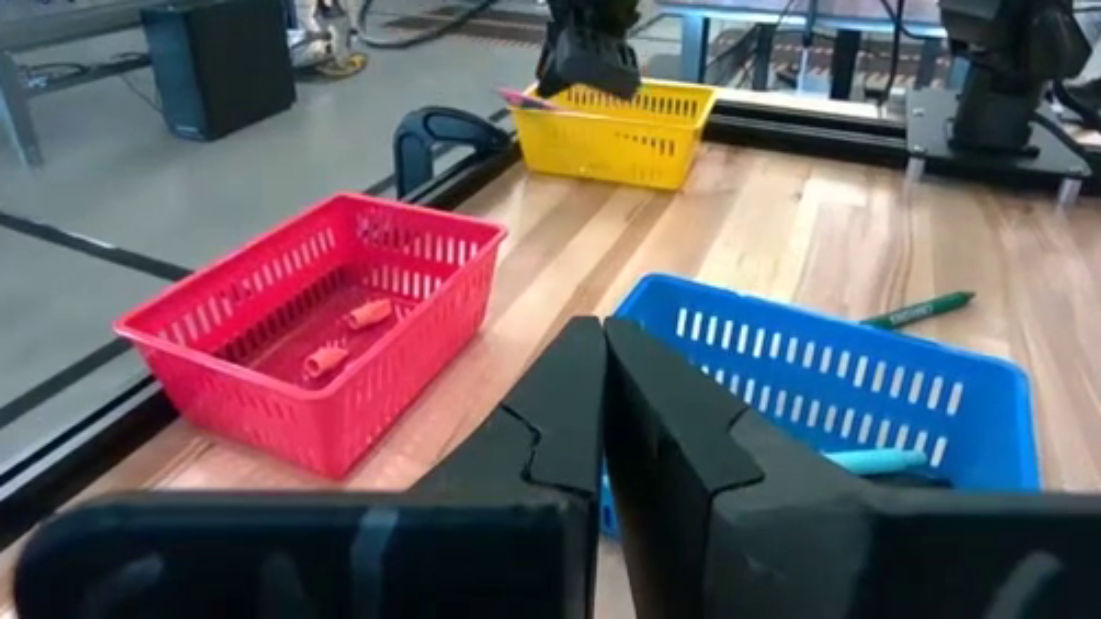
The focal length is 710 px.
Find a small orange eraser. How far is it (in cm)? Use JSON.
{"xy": [373, 312], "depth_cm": 38.2}
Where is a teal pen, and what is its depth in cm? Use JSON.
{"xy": [944, 304], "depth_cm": 39.5}
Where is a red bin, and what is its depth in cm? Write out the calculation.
Location: (226, 332)
Edge pixels: (202, 427), (419, 209)
Span in the image = sqrt((419 - 202)^2 + (427 - 209)^2) = 308 px
Physical span: about 15.0 cm
Distance = focal length * physical span / span in the image = 710 * 15.0 / 308 = 34.6 cm
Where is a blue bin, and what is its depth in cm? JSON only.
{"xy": [860, 387], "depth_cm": 29.3}
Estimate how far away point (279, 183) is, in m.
2.64
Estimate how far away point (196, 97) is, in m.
2.94
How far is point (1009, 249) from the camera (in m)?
0.46
